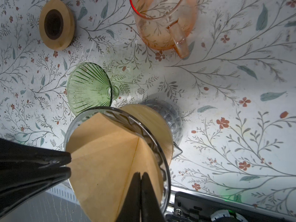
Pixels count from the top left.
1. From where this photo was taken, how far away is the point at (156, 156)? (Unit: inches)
3.7 in
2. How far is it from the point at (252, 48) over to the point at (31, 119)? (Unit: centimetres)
57.3 cm
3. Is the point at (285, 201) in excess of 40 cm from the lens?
no
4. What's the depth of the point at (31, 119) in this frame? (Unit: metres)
0.374 m
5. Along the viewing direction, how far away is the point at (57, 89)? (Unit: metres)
0.328 m
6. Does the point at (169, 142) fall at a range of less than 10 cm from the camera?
no
